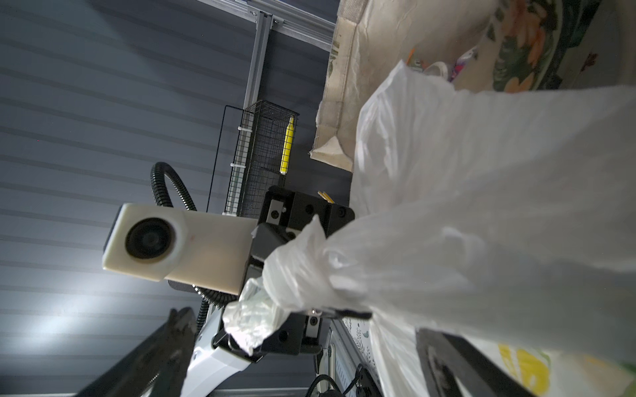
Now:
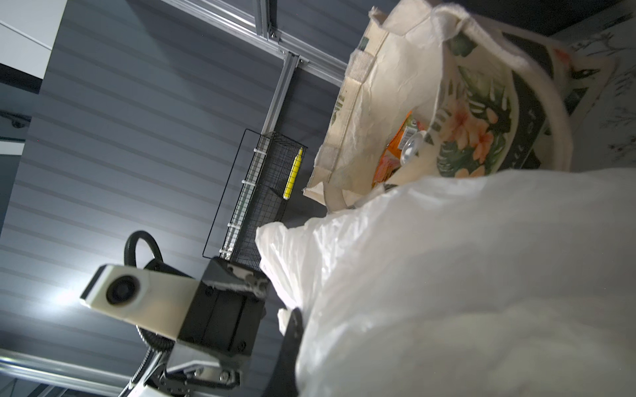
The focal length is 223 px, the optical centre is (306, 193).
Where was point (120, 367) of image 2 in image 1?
hidden
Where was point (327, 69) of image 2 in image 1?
[304, 28]
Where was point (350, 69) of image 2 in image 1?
[343, 8]
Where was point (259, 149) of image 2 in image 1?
[243, 127]
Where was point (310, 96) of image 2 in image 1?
[289, 61]
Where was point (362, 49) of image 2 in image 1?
out of view
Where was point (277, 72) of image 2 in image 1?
[250, 38]
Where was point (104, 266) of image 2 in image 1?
moved
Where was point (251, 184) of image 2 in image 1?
[241, 166]
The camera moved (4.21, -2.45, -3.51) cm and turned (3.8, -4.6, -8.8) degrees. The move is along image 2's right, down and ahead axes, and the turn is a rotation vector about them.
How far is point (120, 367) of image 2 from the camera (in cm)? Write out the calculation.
Same point in image 1: hidden, so can't triangulate
Estimated depth: about 65.6 cm
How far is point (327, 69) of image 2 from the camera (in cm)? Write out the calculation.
Same point in image 1: (304, 28)
Lens distortion: small, but non-square pixels can throw off triangulation
Estimated depth: about 64.1 cm
